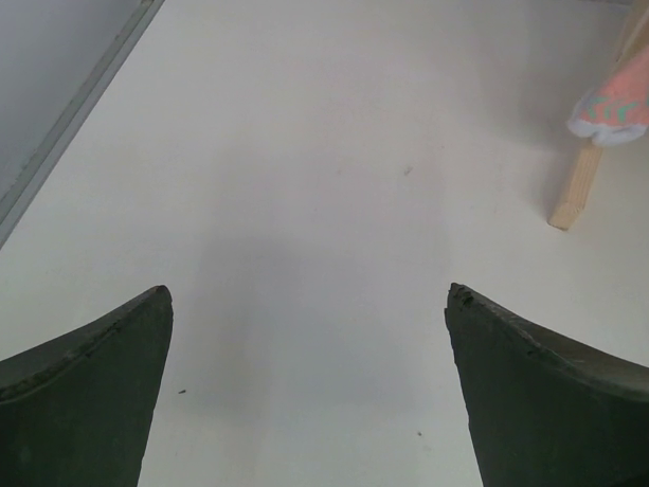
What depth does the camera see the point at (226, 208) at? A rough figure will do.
That's 29cm.

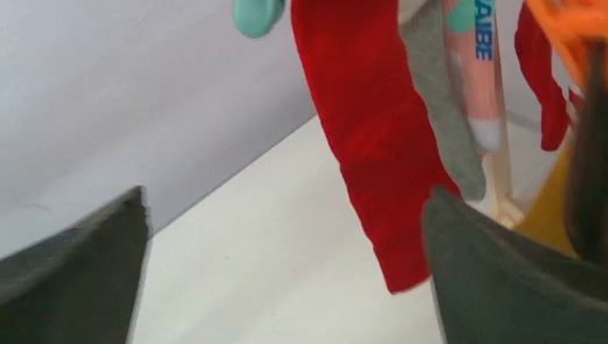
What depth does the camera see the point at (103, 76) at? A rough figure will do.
That's 70cm.

